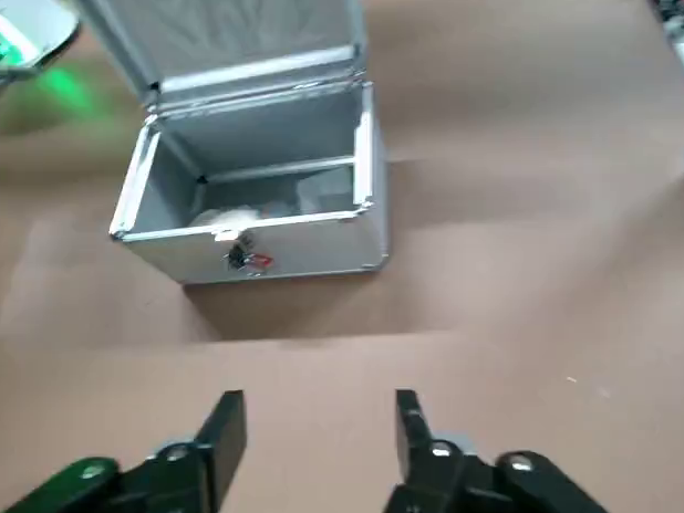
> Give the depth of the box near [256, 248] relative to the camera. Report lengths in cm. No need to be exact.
about 40 cm
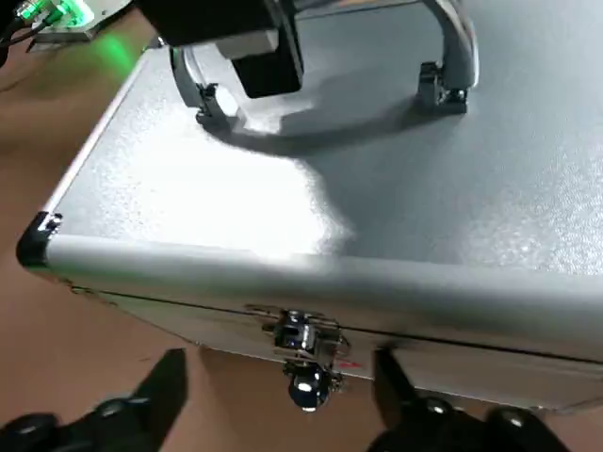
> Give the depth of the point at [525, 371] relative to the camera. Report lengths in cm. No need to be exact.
about 13 cm
